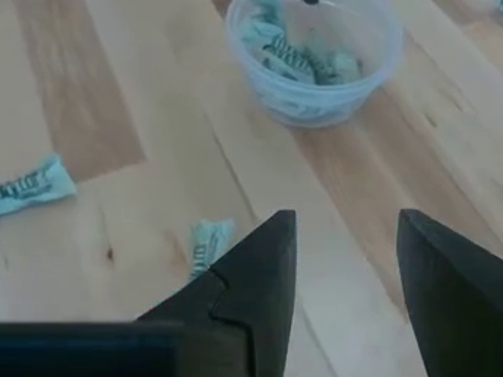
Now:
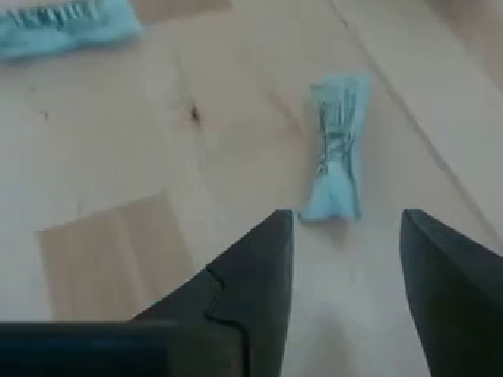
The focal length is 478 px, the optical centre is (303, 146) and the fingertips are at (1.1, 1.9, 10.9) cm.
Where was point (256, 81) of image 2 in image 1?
[156, 222]
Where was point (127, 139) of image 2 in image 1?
[61, 277]
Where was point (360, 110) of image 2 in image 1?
[221, 246]
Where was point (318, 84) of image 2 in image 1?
[196, 227]
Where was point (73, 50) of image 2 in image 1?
[26, 207]
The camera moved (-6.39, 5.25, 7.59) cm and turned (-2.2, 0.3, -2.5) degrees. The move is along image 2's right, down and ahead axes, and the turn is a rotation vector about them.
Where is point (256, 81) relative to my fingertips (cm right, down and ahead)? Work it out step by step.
Match in image 1: (156, 222)
Lens distortion: small
With the camera's turn undone = (156, 222) rotated by (2.2, -0.3, 2.5) degrees = (151, 197)
Disparity in y = 197 - 81 = 116 px
Pixels from centre = 197 - 146 = 51 px
Depth = (focal length * move down - pixels from centre * move ahead) / disparity = (478 * 5.25 - 51 * 7.59) / 116 = (2509.5 - 387.09) / 116 = 2122.41 / 116 = 18.3 cm
Right of the camera = (x - centre x) * depth / focal length = (256 - 303) * 18.3 / 478 = -1.8 cm
Down from the camera = (y - centre y) * depth / focal length = (81 - 146) * 18.3 / 478 = -2.5 cm
From the fingertips = (right, down, depth) - fingertips = (-1.8, -2.5, 18.3) - (1.1, 1.9, 10.9) = (-2.9, -4.4, 7.4) cm
Between the fingers? no
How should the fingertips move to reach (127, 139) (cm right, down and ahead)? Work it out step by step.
Match in image 1: (61, 277)
Lens distortion: small
With the camera's turn undone = (61, 277) rotated by (2.2, -0.3, 2.5) degrees = (55, 247)
Disparity in y = 247 - 139 = 108 px
Pixels from centre = 247 - 146 = 101 px
Depth = (focal length * move down - pixels from centre * move ahead) / disparity = (478 * 5.25 - 101 * 7.59) / 108 = (2509.5 - 766.59) / 108 = 1742.91 / 108 = 16.1 cm
Right of the camera = (x - centre x) * depth / focal length = (127 - 303) * 16.1 / 478 = -5.9 cm
Down from the camera = (y - centre y) * depth / focal length = (139 - 146) * 16.1 / 478 = -0.2 cm
From the fingertips = (right, down, depth) - fingertips = (-5.9, -0.2, 16.1) - (1.1, 1.9, 10.9) = (-7.0, -2.1, 5.2) cm
Between the fingers? no
